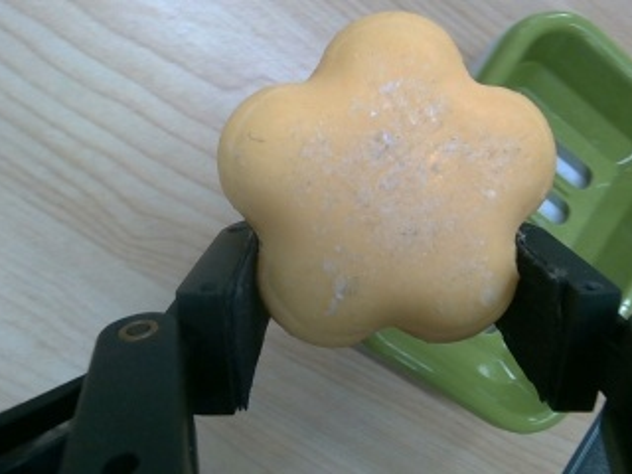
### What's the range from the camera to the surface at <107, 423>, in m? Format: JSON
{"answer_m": 0.052}

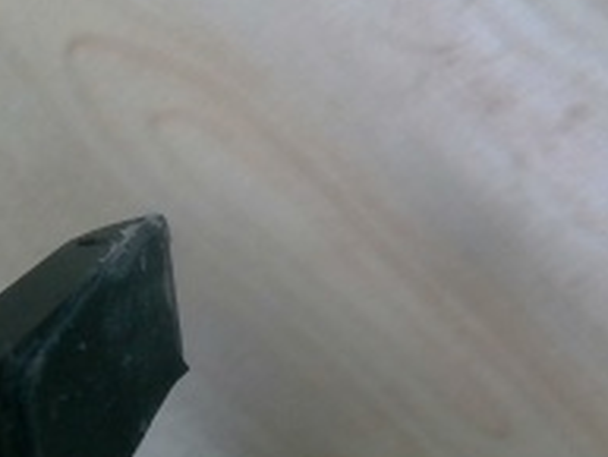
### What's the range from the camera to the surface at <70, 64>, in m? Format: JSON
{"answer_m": 0.151}

